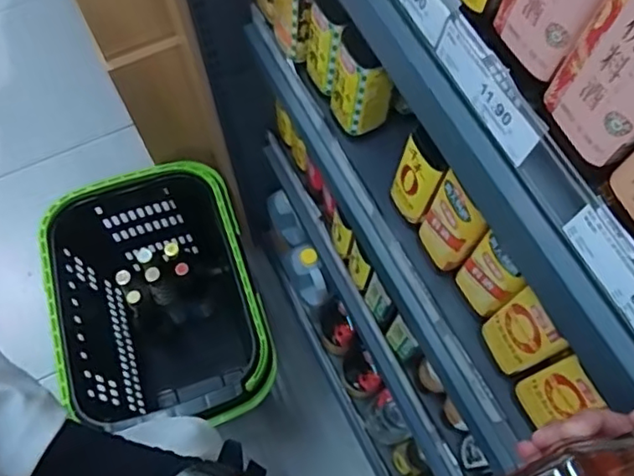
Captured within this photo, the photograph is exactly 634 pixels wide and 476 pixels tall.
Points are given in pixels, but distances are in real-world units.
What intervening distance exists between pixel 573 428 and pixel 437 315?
13.63 inches

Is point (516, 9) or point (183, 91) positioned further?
point (183, 91)

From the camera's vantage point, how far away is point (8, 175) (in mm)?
1729

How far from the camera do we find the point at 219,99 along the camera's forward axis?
1083mm

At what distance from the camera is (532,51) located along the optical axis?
36.2 cm

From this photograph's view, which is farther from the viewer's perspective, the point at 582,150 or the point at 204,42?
the point at 204,42

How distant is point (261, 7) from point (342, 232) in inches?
13.94

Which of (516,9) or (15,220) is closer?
(516,9)

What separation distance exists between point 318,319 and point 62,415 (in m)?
0.924

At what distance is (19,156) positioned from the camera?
1.731 metres

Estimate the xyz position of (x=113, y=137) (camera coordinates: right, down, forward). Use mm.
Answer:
(-606, -298, 1755)

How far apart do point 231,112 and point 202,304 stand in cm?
49.5

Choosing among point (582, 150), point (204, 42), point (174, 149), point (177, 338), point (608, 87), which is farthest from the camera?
point (177, 338)

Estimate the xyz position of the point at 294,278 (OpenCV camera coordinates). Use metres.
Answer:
(-0.050, 0.089, 1.296)

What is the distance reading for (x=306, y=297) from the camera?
1.267 m

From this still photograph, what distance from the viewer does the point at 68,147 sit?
5.754 ft

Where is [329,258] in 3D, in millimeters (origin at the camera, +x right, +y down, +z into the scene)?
(23, 38, 1087)

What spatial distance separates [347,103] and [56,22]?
150.0 centimetres

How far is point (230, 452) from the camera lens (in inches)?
15.21

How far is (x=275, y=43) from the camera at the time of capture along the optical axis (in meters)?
0.760

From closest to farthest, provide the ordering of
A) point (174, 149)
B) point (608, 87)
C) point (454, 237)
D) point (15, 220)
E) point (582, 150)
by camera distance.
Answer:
point (608, 87), point (582, 150), point (454, 237), point (174, 149), point (15, 220)

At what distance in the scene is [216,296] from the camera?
4.613ft

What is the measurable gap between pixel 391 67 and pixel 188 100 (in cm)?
64.1
